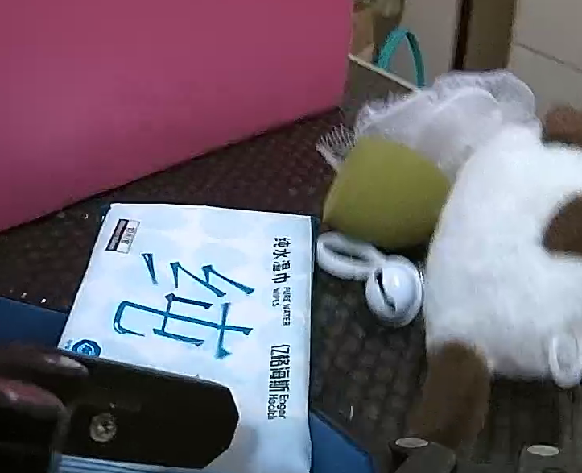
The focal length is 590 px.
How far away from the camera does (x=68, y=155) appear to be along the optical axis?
0.235m

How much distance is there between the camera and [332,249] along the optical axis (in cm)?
23.1

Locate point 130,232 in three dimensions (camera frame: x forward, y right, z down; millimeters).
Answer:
(204, -55, -2)

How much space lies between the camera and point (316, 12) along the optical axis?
0.289 metres

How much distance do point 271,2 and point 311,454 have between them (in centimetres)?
20.4

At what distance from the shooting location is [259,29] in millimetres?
270

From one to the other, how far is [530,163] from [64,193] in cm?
18.3

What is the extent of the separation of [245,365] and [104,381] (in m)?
0.070

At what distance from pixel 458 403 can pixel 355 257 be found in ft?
0.272

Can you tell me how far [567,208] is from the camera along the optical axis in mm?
160

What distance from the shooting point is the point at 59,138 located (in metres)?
0.227

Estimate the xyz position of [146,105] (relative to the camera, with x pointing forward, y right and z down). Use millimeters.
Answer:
(249, -60, -56)

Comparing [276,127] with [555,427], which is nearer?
[555,427]

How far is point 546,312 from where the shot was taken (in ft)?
0.526

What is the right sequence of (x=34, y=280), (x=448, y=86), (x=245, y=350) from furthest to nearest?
(x=448, y=86) → (x=34, y=280) → (x=245, y=350)

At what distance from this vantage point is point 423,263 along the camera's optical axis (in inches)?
9.00

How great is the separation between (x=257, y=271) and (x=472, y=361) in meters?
0.074

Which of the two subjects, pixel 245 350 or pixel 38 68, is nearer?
pixel 245 350

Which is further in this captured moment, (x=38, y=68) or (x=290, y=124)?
(x=290, y=124)

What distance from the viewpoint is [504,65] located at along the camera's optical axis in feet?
3.323

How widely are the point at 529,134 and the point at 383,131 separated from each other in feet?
0.248

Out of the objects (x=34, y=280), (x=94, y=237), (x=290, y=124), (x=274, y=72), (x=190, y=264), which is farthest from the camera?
(x=290, y=124)

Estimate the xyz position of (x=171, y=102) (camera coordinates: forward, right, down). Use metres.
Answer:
(0.258, -0.051, -0.059)
